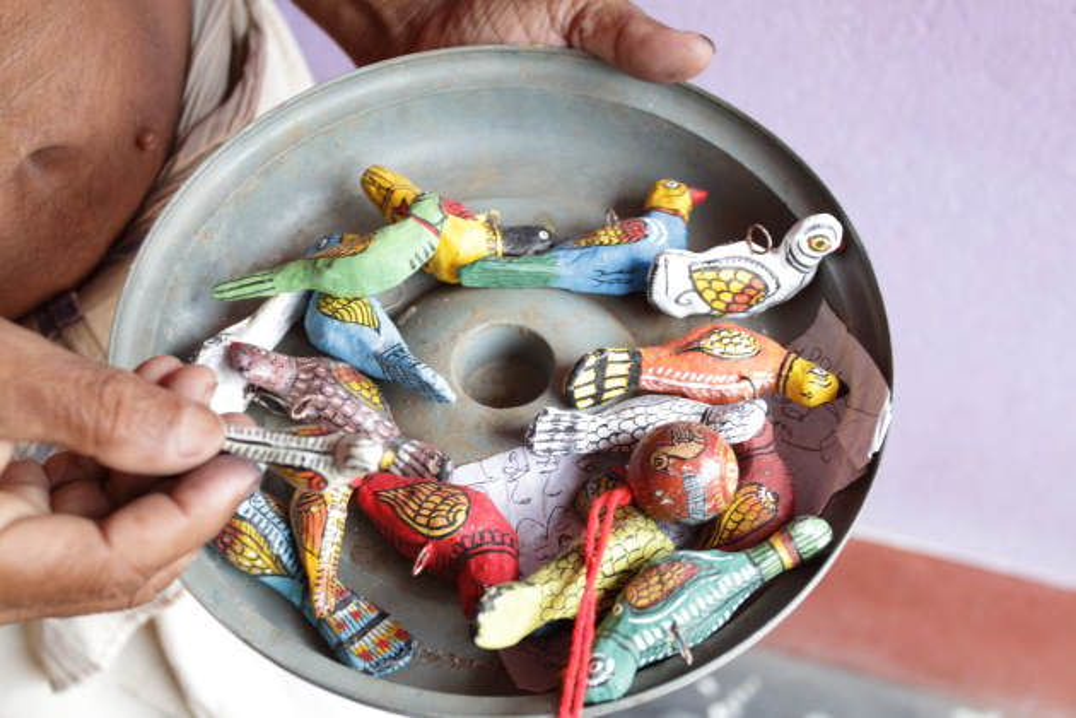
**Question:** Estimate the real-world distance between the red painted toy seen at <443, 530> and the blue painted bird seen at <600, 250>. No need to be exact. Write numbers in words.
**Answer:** eleven centimetres

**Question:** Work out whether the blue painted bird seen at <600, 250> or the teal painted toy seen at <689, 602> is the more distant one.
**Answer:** the blue painted bird

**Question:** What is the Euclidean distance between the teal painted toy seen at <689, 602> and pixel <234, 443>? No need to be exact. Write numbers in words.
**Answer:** thirteen centimetres

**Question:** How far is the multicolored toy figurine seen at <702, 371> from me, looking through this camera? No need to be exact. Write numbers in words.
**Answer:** forty-four centimetres

